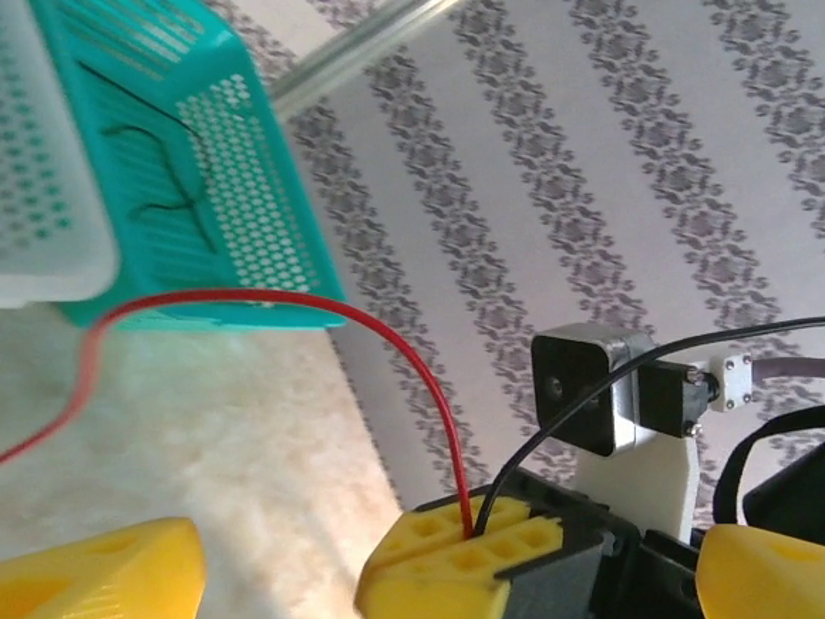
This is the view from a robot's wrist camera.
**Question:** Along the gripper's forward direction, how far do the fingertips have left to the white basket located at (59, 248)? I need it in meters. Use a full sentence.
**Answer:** The white basket located at (59, 248) lies ahead of the gripper tips, along the gripper axis, by 0.231 meters.

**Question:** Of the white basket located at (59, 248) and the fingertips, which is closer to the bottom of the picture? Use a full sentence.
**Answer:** The fingertips are closer to the bottom edge than the white basket located at (59, 248).

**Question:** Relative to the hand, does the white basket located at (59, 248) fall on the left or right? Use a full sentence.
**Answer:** To line up with the white basket located at (59, 248), the gripper must shift left.

